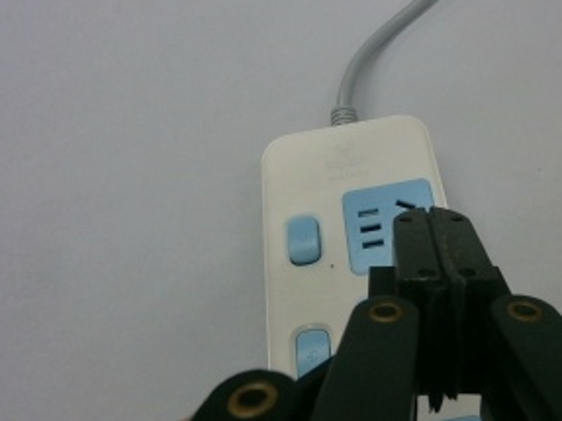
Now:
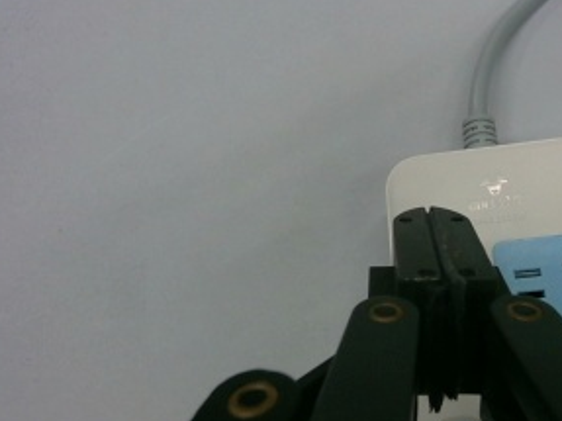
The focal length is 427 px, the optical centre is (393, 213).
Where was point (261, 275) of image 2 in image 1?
[166, 248]
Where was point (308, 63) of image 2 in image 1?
[214, 79]
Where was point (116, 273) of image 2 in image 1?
[34, 258]
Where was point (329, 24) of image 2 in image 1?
[233, 49]
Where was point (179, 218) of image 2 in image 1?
[95, 208]
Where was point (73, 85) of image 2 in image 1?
[1, 105]
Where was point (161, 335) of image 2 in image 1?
[73, 306]
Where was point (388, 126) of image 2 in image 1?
[278, 124]
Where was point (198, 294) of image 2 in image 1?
[109, 269]
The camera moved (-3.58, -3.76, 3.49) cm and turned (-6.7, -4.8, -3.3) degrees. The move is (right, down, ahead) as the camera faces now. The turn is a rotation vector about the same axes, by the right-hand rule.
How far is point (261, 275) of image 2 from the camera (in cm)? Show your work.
In image 1: (166, 248)
Lens distortion: small
With the camera's turn undone = (166, 248) rotated by (6.7, 4.8, 3.3) degrees = (210, 186)
Shift in y = 186 - 275 = -89 px
Pixels from centre = 186 - 213 = -27 px
Depth = (focal length × move down - pixels from centre × move ahead) / shift = (427 × (-3.76) - (-27) × 3.49) / (-89) = (-1605.52 - (-94.23)) / (-89) = -1511.29 / (-89) = 17.0 cm
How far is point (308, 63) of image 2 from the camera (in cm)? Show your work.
In image 1: (214, 79)
Lens distortion: small
With the camera's turn undone = (214, 79) rotated by (6.7, 4.8, 3.3) degrees = (257, 18)
Shift in x = 257 - 308 = -51 px
Pixels from centre = 257 - 393 = -136 px
Depth = (focal length × move right - pixels from centre × move ahead) / shift = (427 × (-3.58) - (-136) × 3.49) / (-51) = (-1528.66 - (-474.64)) / (-51) = -1054.02 / (-51) = 20.7 cm
